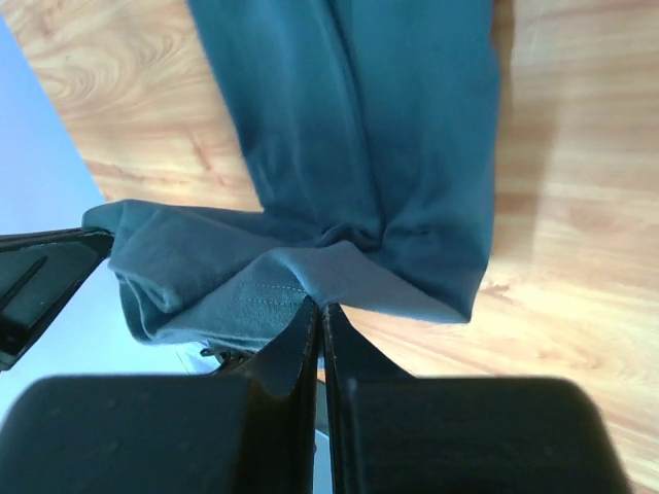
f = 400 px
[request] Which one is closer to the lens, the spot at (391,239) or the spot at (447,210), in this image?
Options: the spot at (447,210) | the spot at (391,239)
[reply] the spot at (447,210)
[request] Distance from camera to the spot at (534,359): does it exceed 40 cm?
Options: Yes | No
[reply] No
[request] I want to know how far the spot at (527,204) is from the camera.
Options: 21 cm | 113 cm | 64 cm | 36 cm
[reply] 21 cm
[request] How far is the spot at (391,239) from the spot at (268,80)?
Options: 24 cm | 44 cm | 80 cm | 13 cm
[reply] 13 cm
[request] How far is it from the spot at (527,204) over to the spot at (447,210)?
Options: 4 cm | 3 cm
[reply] 4 cm
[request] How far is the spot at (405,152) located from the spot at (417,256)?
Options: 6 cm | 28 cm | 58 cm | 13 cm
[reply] 6 cm
